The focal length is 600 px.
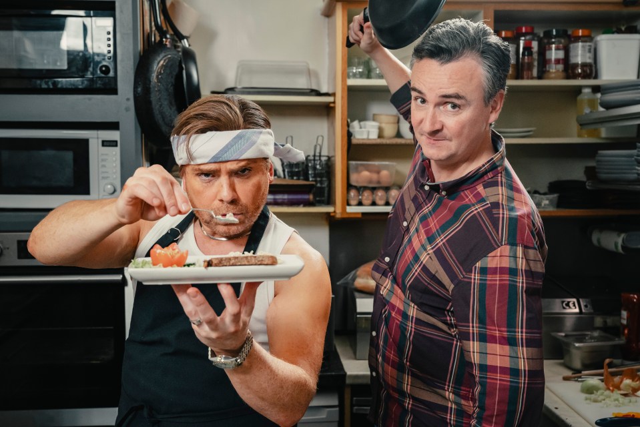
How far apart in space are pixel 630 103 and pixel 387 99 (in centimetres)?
148

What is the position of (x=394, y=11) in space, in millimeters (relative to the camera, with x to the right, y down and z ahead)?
(238, -651, 1915)

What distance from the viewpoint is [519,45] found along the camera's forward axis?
3164 mm

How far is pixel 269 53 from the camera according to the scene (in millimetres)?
3482

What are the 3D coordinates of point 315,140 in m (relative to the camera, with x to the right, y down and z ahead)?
(-0.03, -0.43, 3.53)

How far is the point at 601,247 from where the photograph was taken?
11.6 feet

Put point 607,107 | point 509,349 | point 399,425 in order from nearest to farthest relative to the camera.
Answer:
1. point 509,349
2. point 399,425
3. point 607,107

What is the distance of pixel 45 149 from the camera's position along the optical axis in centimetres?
252

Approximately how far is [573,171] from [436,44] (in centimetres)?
222

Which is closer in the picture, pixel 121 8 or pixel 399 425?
pixel 399 425

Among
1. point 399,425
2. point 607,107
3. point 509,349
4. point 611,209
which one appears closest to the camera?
point 509,349

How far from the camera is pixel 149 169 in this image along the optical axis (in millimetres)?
1473

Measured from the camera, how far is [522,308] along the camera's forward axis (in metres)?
1.56

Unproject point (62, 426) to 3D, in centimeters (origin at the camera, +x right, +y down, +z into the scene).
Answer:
(-107, 89, 248)

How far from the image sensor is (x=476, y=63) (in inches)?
65.9

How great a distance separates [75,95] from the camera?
2486 millimetres

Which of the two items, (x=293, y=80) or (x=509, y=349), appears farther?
(x=293, y=80)

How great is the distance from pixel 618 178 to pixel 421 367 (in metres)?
1.51

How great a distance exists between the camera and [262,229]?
1758 mm

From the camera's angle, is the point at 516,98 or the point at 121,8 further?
the point at 516,98

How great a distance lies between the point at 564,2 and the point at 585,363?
1.82 m

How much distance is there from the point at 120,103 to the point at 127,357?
3.92ft

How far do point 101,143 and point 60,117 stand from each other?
192mm
